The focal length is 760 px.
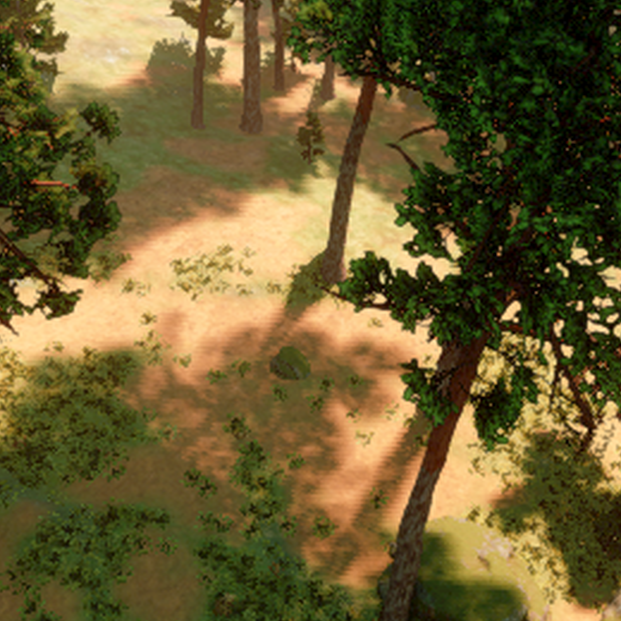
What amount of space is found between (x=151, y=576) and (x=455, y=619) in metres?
9.89

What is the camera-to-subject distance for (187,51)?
5665 centimetres

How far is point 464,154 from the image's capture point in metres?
14.7

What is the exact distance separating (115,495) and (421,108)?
36.7 meters

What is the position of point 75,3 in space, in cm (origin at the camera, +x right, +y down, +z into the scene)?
(-1801, -2385, 5795)

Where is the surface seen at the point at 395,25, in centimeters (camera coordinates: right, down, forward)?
(149, -500, 1283)

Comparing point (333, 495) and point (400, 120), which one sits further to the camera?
point (400, 120)

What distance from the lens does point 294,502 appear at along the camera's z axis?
2957 cm

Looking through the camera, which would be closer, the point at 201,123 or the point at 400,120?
the point at 201,123

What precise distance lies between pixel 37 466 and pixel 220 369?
8445mm

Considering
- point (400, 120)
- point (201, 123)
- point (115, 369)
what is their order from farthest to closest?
point (400, 120), point (201, 123), point (115, 369)

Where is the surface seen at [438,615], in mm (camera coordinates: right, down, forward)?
(4104, 9465, 24856)

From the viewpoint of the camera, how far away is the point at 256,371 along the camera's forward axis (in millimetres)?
33975

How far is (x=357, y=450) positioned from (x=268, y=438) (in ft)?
11.9

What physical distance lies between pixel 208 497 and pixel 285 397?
231 inches

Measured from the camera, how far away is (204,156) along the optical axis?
46.2 meters

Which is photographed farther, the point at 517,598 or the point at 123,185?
the point at 123,185

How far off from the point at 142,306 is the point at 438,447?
18.9 metres

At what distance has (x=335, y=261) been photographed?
3809 cm

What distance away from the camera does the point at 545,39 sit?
10.2 metres

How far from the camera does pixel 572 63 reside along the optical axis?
10417 millimetres

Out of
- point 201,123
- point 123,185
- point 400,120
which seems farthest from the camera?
point 400,120

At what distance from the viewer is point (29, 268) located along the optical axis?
17637 mm
